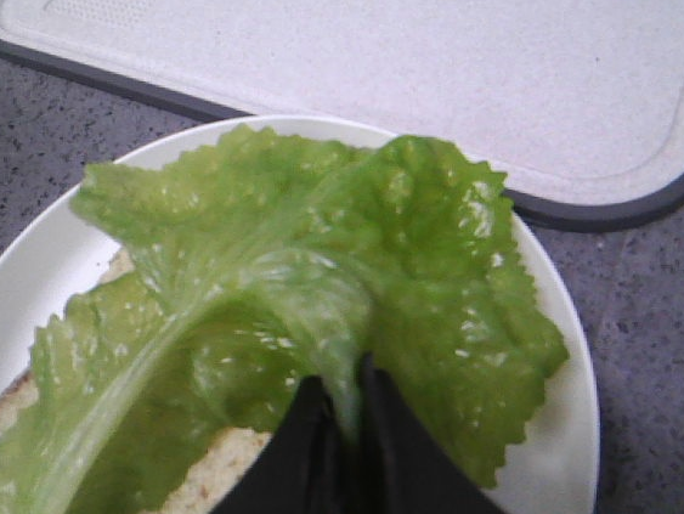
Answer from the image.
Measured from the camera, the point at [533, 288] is 15 cm away.
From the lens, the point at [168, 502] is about 15 cm away.
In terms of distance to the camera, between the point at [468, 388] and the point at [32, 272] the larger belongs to the point at [32, 272].
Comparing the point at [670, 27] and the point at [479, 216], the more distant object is the point at [670, 27].
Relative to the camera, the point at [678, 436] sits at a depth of 16 cm.
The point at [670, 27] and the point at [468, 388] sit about 17 cm from each other.
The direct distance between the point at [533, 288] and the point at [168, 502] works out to 10 cm.
